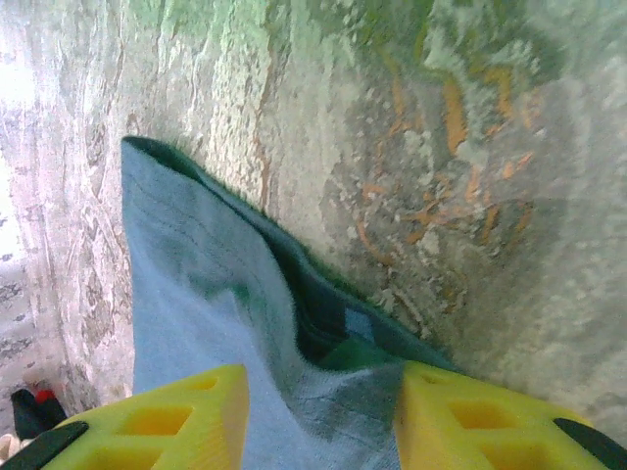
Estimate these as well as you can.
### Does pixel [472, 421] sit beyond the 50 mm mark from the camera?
Yes.

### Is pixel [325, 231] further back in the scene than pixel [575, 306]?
Yes.

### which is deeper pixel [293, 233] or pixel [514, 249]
Pixel [293, 233].

